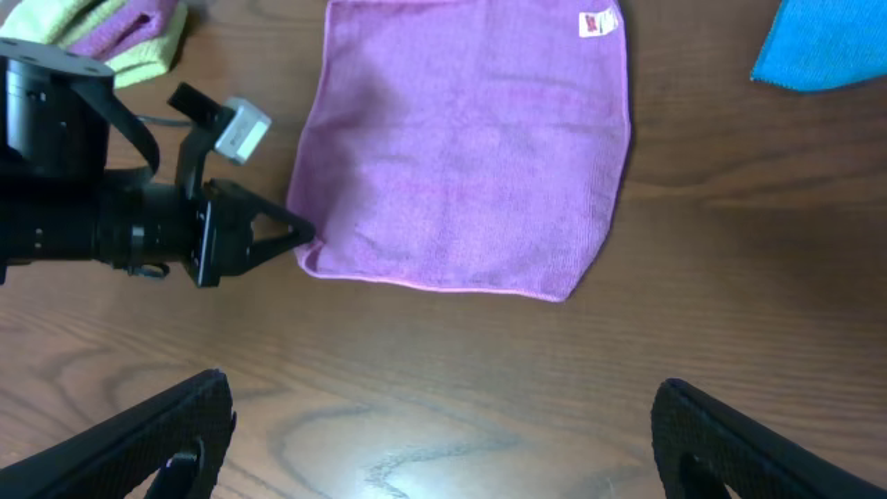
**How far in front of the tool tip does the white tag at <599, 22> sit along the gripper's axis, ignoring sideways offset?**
35.2 cm

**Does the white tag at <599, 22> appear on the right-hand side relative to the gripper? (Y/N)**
Y

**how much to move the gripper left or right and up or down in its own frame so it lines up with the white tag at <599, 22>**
right: 13.3 cm, then up: 8.7 cm

